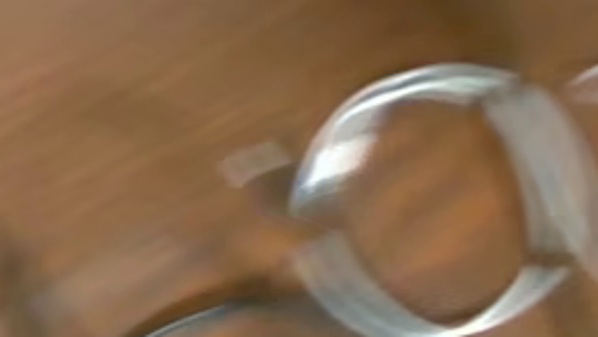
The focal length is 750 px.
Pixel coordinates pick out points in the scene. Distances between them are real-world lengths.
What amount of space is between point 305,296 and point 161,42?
123mm

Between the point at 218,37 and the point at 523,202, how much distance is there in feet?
0.463

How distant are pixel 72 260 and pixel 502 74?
18.8 cm

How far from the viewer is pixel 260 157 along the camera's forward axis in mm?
301

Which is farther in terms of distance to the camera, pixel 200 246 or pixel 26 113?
pixel 26 113

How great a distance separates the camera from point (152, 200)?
0.303m

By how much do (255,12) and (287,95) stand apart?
1.54 inches

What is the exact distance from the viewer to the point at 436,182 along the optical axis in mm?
289

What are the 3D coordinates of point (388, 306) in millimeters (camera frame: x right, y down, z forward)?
(34, 53, 282)

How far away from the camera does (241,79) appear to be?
30.9cm

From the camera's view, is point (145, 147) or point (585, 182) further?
point (145, 147)

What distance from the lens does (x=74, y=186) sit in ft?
1.012

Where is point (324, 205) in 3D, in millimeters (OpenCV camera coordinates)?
(10, 15, 294)

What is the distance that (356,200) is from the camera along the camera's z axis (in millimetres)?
292

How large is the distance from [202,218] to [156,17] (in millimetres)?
90

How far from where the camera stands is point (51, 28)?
32.5cm

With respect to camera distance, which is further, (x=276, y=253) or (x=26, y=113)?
(x=26, y=113)

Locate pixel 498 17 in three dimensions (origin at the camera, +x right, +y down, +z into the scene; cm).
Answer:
(8.1, -6.1, 30.0)

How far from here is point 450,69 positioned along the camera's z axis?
298mm

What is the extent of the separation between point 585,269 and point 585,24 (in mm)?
98

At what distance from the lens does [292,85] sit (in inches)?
12.03
